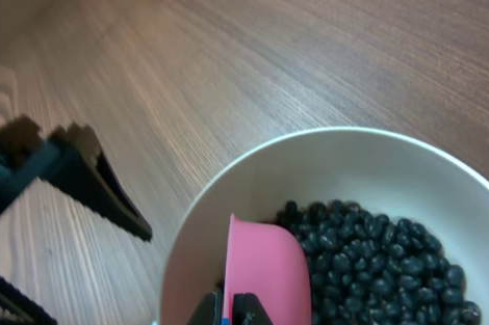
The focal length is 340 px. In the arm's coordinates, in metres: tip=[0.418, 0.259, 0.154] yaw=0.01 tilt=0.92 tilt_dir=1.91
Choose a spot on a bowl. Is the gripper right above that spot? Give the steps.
Bowl: pixel (370, 166)
Spot straight below the gripper: (309, 323)
Error right in the image ≈ 0.044 m
Error up in the image ≈ 0.078 m
Image right, in the arm's axes = (cos(yaw), sin(yaw)) = (cos(0.01), sin(0.01)) = (1.000, 0.010)
Image up, in the arm's axes = (-sin(yaw), cos(yaw)) = (-0.010, 1.000)
Move = error right · image right + error up · image up = 0.044 · (1.000, 0.010) + 0.078 · (-0.010, 1.000) = (0.043, 0.078) m
Goal = tip + move = (0.418, 0.259) + (0.043, 0.078) = (0.461, 0.337) m
Length of the move = √(0.043² + 0.078²) = 0.089 m
Lined up (within 0.02 m)? 0.089 ≥ 0.02, so no
